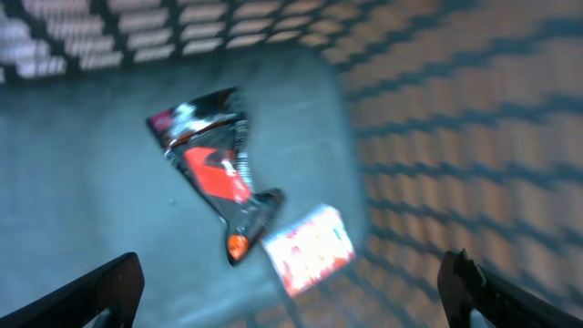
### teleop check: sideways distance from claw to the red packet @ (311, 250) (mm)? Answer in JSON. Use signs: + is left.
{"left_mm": -18}

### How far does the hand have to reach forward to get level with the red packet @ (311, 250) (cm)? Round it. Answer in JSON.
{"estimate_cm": 13}

